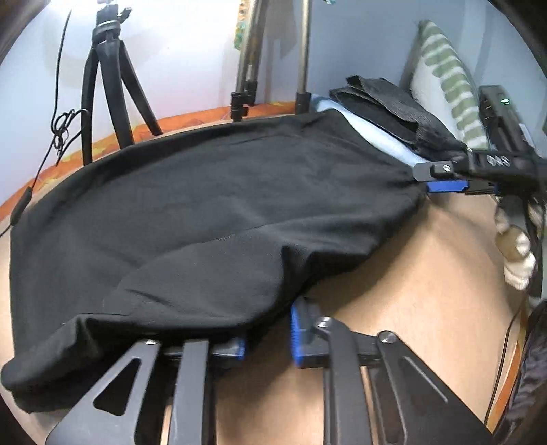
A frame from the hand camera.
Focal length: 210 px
Where in the image do you see a tan table, and how far from the camera (in cm)?
=> [427, 274], 14.9 cm
Where along the depth axis is pixel [301, 397], counting from the camera? Tell me briefly.
=> Estimated at 8.8 cm.
